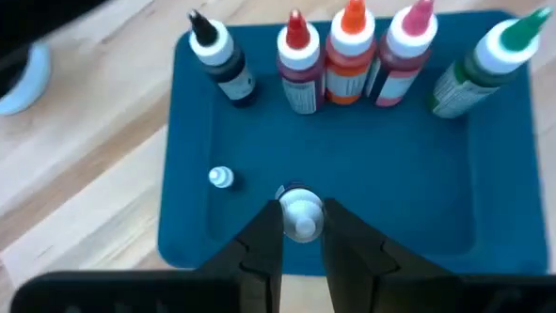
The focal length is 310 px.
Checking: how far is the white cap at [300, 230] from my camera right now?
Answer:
0.094 metres
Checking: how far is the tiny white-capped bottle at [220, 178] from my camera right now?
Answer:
0.247 metres
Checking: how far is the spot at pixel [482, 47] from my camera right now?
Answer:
0.185 metres
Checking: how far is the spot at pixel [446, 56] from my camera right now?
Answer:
0.261 metres
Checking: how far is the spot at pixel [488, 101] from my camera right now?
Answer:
0.238 metres
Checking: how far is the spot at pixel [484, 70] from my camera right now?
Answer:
0.190 metres
